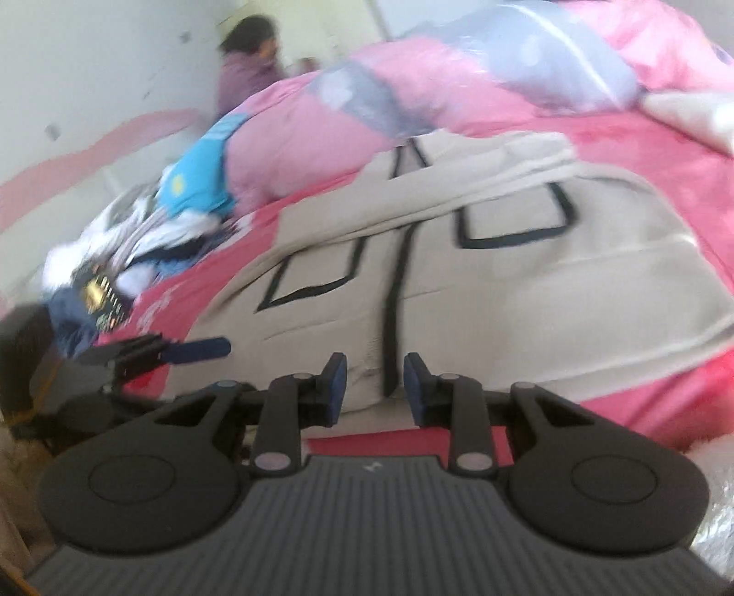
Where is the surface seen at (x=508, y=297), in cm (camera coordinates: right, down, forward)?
(8.8, 0.9, 21.4)

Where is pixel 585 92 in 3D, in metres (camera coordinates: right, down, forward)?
(0.406, -0.368, 0.491)

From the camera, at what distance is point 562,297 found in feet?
0.636

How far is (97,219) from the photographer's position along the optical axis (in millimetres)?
855

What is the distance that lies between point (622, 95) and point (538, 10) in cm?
23.2

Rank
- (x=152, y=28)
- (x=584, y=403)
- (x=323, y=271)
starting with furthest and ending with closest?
(x=152, y=28) > (x=323, y=271) > (x=584, y=403)

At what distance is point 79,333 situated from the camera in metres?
0.534

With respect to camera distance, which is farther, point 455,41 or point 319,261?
point 455,41

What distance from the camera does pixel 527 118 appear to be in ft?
2.009

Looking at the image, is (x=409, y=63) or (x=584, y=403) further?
(x=409, y=63)

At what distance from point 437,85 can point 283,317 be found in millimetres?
543

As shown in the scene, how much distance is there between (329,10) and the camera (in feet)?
5.812

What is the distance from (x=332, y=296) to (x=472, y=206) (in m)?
0.182

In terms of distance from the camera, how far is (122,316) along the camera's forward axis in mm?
567

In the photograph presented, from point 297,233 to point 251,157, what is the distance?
38.7 centimetres

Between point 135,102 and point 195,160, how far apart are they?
110.4 centimetres

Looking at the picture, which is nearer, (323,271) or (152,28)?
(323,271)

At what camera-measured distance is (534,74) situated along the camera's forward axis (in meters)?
0.505

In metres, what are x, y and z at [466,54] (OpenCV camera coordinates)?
(0.175, -0.435, 0.529)

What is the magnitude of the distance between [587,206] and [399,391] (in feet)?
0.755

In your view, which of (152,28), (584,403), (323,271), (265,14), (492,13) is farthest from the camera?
(265,14)

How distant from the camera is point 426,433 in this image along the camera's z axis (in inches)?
7.31

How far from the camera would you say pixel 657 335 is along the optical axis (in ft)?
0.469
